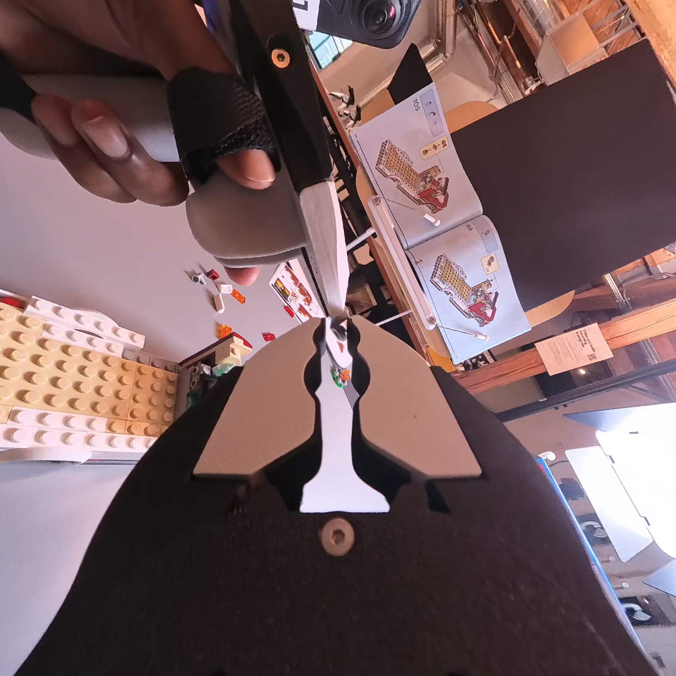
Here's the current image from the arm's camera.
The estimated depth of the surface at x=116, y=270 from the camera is 18.8cm.
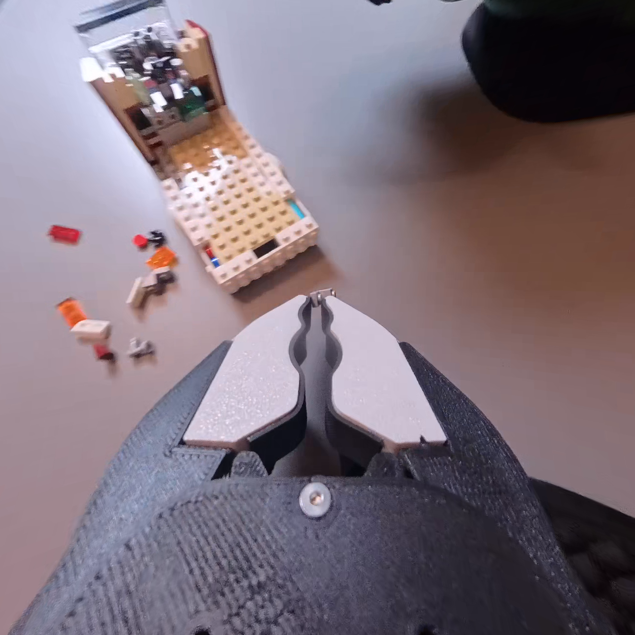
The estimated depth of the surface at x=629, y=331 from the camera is 16.4cm.
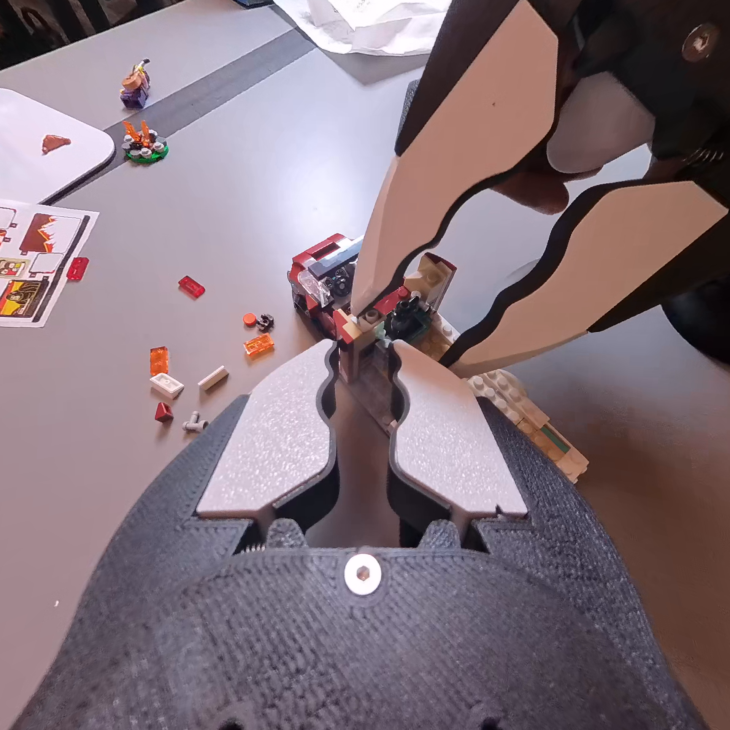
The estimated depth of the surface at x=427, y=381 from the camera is 10.1cm.
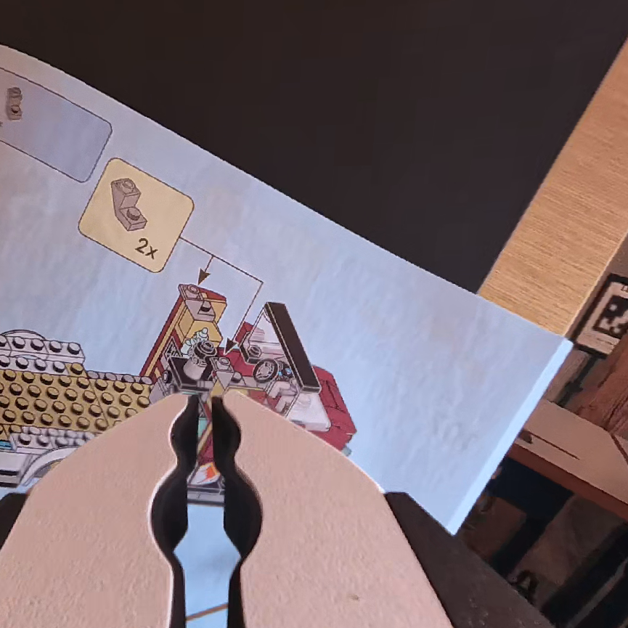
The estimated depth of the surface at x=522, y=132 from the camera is 17.7cm.
